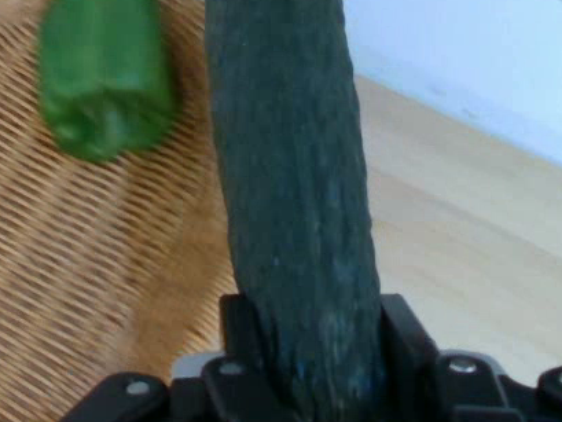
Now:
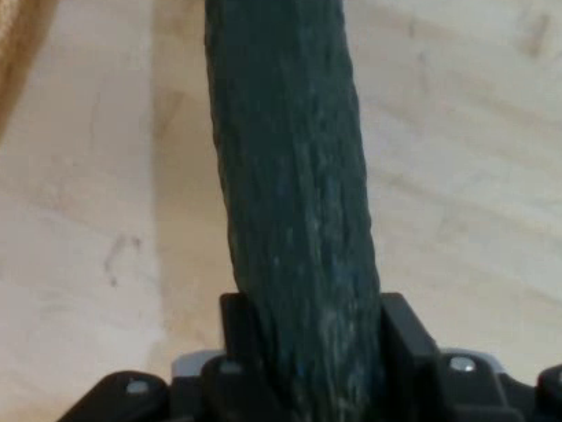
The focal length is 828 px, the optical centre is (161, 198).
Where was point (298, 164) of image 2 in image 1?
moved
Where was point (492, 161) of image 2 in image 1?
out of view
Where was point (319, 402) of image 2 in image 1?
moved
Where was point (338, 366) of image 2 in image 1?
moved
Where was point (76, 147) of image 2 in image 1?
hidden
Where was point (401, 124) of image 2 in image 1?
out of view
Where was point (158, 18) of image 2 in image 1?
hidden
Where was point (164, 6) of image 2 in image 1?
hidden
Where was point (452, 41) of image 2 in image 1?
out of view
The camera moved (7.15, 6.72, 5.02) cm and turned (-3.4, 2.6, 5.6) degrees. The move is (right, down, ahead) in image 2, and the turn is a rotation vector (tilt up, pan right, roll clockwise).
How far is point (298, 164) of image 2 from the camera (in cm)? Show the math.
Same point in image 1: it moved, so can't triangulate
Depth ≈ 16.3 cm
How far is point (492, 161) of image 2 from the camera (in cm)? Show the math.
Same point in image 1: out of view, so can't triangulate
Depth ≈ 33.0 cm
